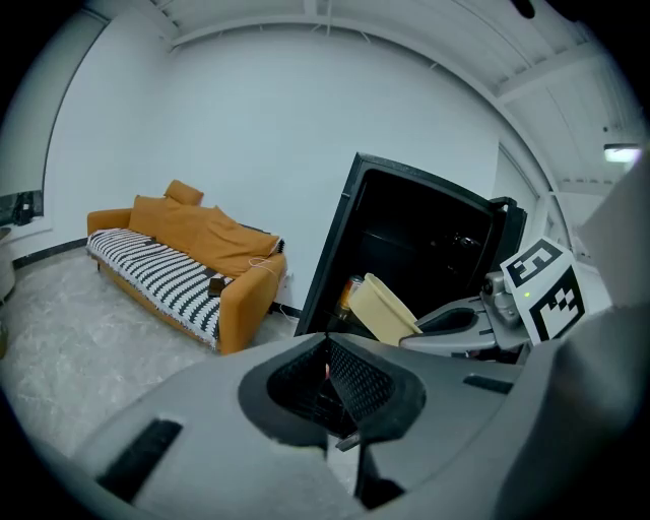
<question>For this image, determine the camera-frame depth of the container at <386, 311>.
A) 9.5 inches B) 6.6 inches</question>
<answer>B</answer>
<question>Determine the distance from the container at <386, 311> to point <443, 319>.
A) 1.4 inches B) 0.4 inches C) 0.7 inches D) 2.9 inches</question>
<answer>D</answer>
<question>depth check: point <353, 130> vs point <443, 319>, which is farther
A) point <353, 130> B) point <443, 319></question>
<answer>A</answer>
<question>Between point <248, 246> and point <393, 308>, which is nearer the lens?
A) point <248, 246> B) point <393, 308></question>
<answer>B</answer>
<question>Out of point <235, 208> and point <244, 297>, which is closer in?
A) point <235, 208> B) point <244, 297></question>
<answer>B</answer>
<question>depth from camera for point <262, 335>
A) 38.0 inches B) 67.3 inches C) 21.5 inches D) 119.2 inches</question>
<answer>A</answer>
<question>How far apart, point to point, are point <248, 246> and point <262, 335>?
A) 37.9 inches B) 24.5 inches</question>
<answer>B</answer>
